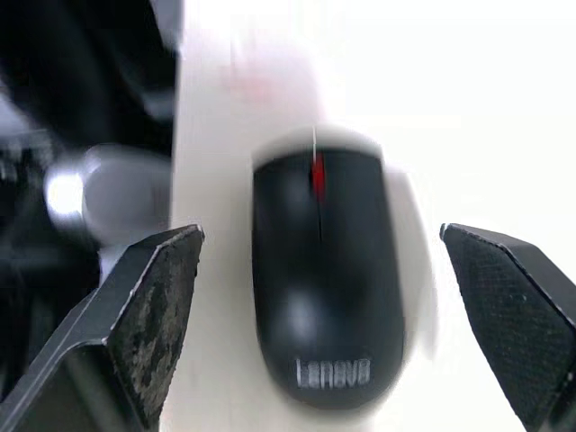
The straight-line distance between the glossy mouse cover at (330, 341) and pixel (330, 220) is 4.4 cm.
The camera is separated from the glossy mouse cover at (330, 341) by 12.2 cm.
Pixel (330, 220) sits 13.6 cm from the camera.
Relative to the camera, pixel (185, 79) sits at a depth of 19.0 cm.
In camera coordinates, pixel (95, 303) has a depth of 6.1 cm.
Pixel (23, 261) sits 26.6 cm from the camera.
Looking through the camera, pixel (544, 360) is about 6.3 cm away.
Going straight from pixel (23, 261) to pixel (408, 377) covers 28.0 cm.
